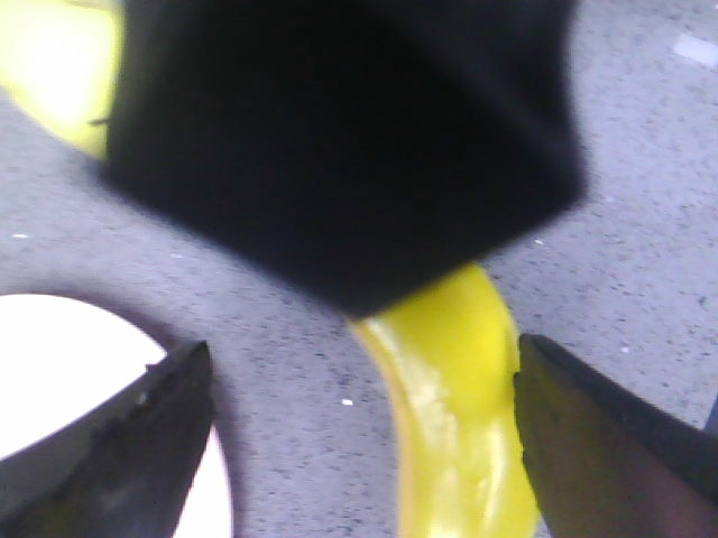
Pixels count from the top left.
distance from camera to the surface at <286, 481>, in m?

roughly 0.246 m

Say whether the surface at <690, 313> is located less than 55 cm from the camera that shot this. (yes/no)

yes

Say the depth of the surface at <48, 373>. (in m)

roughly 0.260 m

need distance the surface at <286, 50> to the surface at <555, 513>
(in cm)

roughly 9.6 cm

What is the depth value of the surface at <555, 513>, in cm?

roughly 9.7 cm

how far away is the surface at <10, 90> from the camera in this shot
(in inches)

roughly 4.8 in

